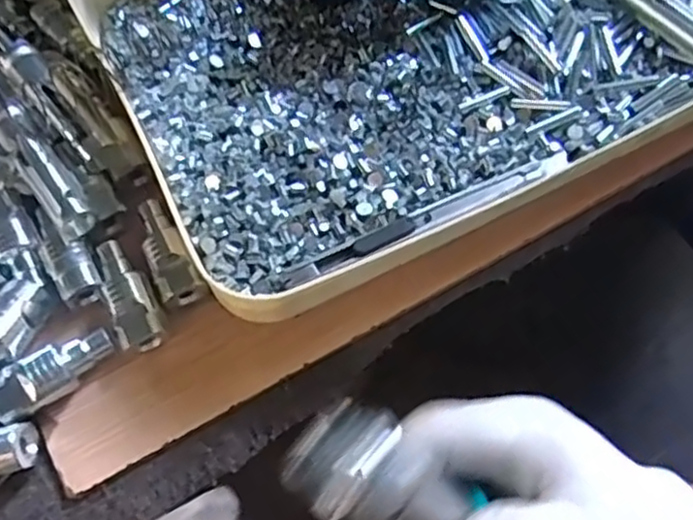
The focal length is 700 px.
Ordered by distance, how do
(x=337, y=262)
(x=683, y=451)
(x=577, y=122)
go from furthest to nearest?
(x=683, y=451) > (x=577, y=122) > (x=337, y=262)

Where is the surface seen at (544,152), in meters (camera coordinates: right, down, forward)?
(0.089, -0.048, 0.314)

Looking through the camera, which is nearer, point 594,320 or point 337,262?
point 337,262

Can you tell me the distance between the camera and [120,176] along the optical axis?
0.34 m

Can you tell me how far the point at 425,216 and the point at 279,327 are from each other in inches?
3.15

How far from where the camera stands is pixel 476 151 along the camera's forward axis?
31.5cm

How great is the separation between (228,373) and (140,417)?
0.04 metres

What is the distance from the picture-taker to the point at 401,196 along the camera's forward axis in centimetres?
30.7

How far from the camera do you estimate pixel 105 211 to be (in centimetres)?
32.1

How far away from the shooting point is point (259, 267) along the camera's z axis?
291 millimetres

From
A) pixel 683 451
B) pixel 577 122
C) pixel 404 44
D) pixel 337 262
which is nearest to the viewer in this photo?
pixel 337 262

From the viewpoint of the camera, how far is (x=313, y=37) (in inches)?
14.48

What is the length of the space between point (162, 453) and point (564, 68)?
0.837 ft

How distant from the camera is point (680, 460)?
48.3 centimetres

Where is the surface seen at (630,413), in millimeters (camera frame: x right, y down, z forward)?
(205, 111, 508)

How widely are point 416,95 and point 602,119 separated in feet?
0.29

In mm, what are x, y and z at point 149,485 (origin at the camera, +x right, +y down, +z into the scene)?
(-82, 94, 297)

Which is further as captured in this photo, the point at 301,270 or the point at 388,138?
the point at 388,138

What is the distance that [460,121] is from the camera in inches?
12.89

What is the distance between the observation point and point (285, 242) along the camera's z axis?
0.30 m

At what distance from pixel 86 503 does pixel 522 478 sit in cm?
17.6

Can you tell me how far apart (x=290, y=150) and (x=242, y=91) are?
5.2cm

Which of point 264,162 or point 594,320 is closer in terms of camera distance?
point 264,162
